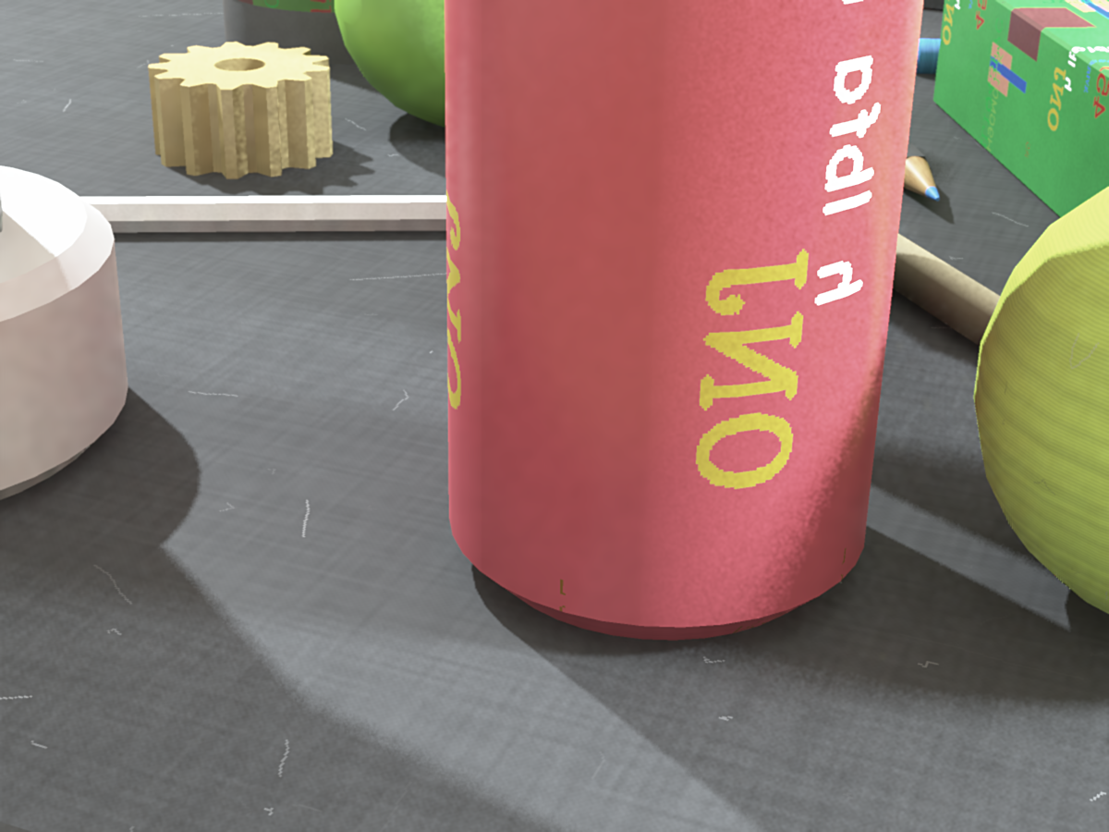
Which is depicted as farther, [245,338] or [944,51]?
[944,51]

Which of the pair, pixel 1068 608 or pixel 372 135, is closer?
pixel 1068 608

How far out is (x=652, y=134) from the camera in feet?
0.687

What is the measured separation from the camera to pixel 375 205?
1.268ft

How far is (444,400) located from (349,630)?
0.246ft

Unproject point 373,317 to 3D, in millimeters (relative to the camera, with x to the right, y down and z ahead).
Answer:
(-35, -19, 347)

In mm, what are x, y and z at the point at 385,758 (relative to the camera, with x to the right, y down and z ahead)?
(-21, 43, 222)

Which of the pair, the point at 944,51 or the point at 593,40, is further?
the point at 944,51

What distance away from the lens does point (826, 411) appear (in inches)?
9.16

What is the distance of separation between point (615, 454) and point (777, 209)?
38mm

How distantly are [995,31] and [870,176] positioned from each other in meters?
0.239

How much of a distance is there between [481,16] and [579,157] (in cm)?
2.1

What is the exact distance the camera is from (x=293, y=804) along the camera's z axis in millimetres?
213

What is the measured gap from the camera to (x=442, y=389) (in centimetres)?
31.9

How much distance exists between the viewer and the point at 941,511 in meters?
0.281

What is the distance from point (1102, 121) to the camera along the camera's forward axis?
0.381 m

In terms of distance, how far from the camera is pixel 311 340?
33.7 cm

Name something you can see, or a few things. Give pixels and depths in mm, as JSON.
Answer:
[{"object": "gear", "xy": [241, 109], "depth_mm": 417}]
